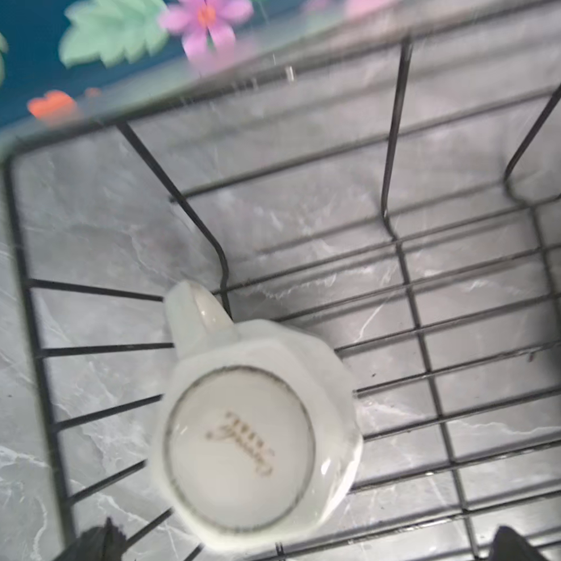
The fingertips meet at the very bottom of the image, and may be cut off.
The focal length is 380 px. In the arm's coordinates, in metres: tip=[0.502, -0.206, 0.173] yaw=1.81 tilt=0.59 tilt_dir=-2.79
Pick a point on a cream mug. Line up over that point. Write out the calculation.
Cream mug: at (258, 438)
Spot straight below the gripper: (303, 527)
Error right in the image ≈ -0.013 m
Error up in the image ≈ 0.024 m
Image right, in the arm's axes = (cos(yaw), sin(yaw)) = (cos(1.81), sin(1.81)) = (-0.237, 0.972)
Image up, in the arm's axes = (-sin(yaw), cos(yaw)) = (-0.972, -0.237)
Move = error right × image right + error up × image up = -0.013 × (-0.237, 0.972) + 0.024 × (-0.972, -0.237) = (-0.020, -0.018) m
New position = tip + move = (0.502, -0.206) + (-0.020, -0.018) = (0.482, -0.224) m
Length of the move = √((-0.020)² + (-0.018)²) = 0.027 m
Lined up before moving (within 0.02 m)? 0.027 ≥ 0.02, so no
